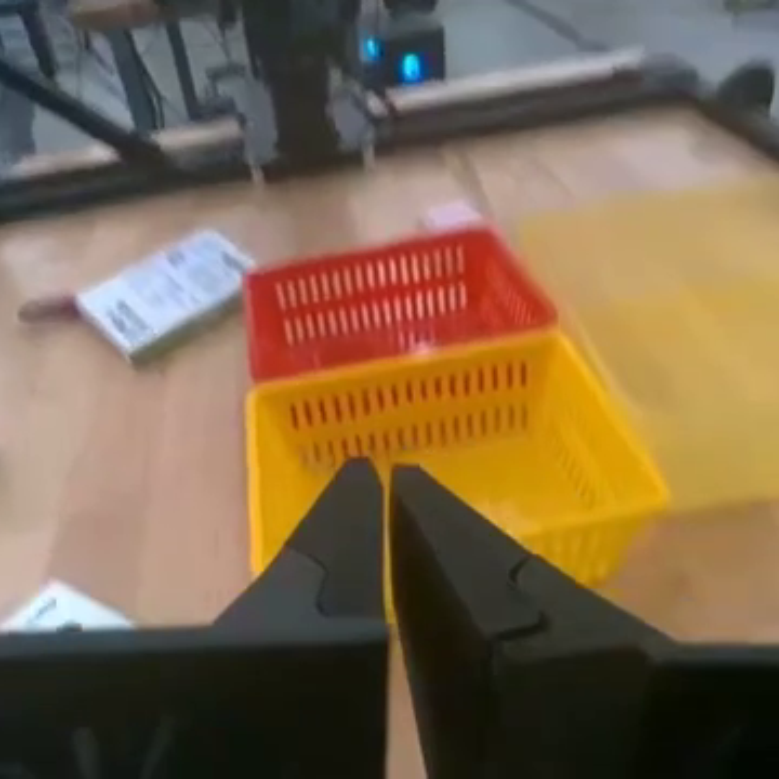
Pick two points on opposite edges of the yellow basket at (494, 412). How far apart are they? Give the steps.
Real span ≈ 15.9 cm
Opposite edges: (247, 457), (648, 457)
Span in the image = 648 − 247 = 401 px
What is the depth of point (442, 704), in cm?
7.8
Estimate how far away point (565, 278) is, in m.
0.425
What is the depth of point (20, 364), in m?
0.487
